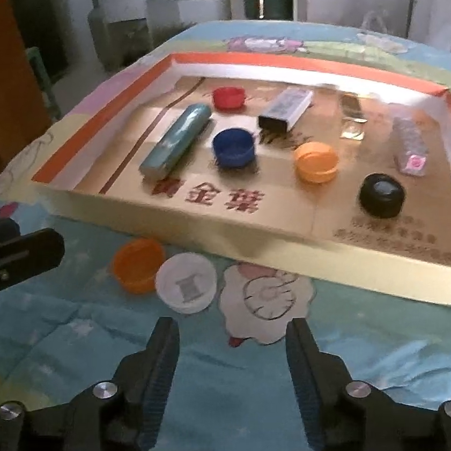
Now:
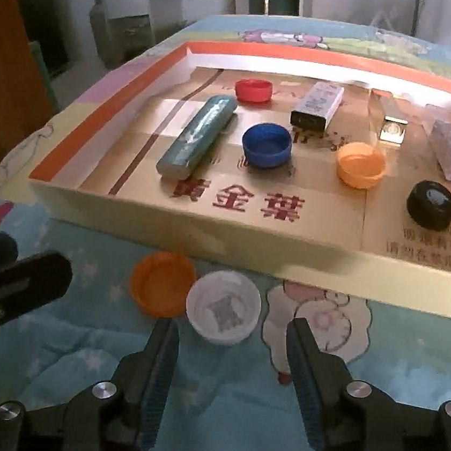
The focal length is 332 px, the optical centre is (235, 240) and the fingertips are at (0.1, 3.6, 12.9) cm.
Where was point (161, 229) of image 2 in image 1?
[141, 221]
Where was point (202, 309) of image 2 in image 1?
[170, 285]
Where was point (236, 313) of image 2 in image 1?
[197, 288]
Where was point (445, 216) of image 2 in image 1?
[392, 205]
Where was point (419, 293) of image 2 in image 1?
[361, 272]
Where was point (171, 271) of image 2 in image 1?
[146, 255]
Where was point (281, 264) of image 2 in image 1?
[238, 248]
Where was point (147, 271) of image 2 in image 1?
[127, 256]
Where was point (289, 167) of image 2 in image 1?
[254, 166]
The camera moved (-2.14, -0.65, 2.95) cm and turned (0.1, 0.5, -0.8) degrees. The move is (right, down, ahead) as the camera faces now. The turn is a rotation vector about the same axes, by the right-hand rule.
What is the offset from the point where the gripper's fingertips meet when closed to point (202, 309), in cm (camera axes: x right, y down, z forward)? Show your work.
Same point in image 1: (170, 285)
Lens distortion: small
Corrected for the turn = (170, 285) rotated by (-0.1, -0.5, 0.8) degrees = (166, 285)
Shift in x = 166 - 202 = -36 px
Pixels from centre = 166 - 235 = -69 px
Depth = (focal length * move right - pixels from centre * move ahead) / shift = (332 * (-2.14) - (-69) * 2.95) / (-36) = (-710.48 - (-203.55)) / (-36) = -506.93 / (-36) = 14.1 cm
Right of the camera = (x - centre x) * depth / focal length = (202 - 235) * 14.1 / 332 = -1.4 cm
Down from the camera = (y - centre y) * depth / focal length = (309 - 240) * 14.1 / 332 = 2.9 cm
From the fingertips = (right, down, depth) - fingertips = (-1.4, 2.9, 14.1) - (0.1, 3.6, 12.9) = (-1.5, -0.7, 1.2) cm
Between the fingers? maybe
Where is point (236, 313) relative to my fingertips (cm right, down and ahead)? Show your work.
Same point in image 1: (197, 288)
Lens distortion: small
Corrected for the turn = (197, 288) rotated by (-0.1, -0.5, 0.8) degrees = (193, 288)
Shift in x = 193 - 236 = -43 px
Pixels from centre = 193 - 235 = -42 px
Depth = (focal length * move right - pixels from centre * move ahead) / shift = (332 * (-2.14) - (-42) * 2.95) / (-43) = (-710.48 - (-123.9)) / (-43) = -586.58 / (-43) = 13.6 cm
Right of the camera = (x - centre x) * depth / focal length = (236 - 235) * 13.6 / 332 = 0.0 cm
Down from the camera = (y - centre y) * depth / focal length = (313 - 240) * 13.6 / 332 = 3.0 cm
From the fingertips = (right, down, depth) - fingertips = (0.0, 3.0, 13.6) - (0.1, 3.6, 12.9) = (-0.1, -0.6, 0.7) cm
Between the fingers? maybe
